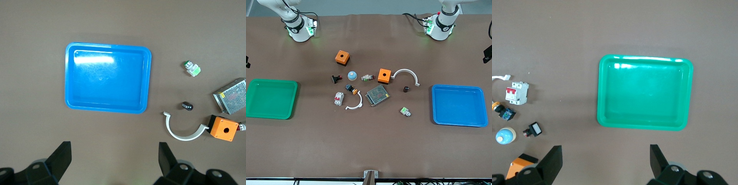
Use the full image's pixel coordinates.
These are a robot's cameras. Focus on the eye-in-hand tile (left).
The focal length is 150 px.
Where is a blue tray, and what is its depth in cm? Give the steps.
Position in the image: (106, 46)
Edges: (65, 75), (149, 81)
Apparent size = √((149 - 65)² + (81 - 75)²) = 84 px
Real size ≈ 33.8 cm
Depth = focal length × real size / apparent size = 150 × 33.8 / 84 = 60.4 cm
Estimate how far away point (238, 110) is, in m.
0.619
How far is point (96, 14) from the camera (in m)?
0.575
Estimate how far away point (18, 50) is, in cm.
60.3
